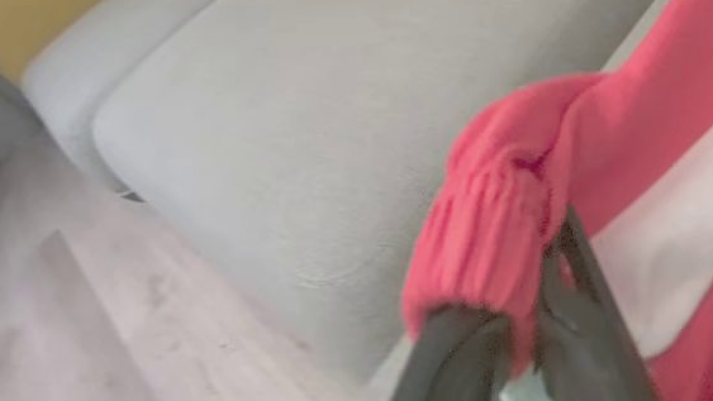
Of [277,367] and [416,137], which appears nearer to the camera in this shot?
[416,137]

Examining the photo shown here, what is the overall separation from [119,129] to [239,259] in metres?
0.601

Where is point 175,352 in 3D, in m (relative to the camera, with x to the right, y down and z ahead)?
(-0.329, 0.286, 1.304)

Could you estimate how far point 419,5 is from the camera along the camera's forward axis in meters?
0.780

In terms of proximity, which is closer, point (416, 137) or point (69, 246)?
point (416, 137)

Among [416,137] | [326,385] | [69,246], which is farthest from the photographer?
[69,246]

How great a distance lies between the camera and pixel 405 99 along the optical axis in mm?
652

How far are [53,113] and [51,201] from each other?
73.7 centimetres

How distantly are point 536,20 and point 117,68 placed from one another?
3.928 ft

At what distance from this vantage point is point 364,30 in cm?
81.1

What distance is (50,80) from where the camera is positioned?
194.2 cm

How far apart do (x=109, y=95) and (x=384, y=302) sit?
107.1cm

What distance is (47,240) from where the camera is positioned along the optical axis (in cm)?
214.6

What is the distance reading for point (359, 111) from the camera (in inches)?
27.02

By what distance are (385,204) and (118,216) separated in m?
1.509

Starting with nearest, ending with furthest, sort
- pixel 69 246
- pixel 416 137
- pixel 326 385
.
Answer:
1. pixel 416 137
2. pixel 326 385
3. pixel 69 246

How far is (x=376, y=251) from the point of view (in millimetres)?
567

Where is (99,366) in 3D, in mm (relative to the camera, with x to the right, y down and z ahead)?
(-508, 336, 1440)

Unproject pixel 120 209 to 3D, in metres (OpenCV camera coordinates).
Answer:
(-0.644, 0.021, 1.964)

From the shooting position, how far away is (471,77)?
0.620 metres

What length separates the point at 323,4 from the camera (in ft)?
3.267

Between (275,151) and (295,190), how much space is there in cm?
9.1
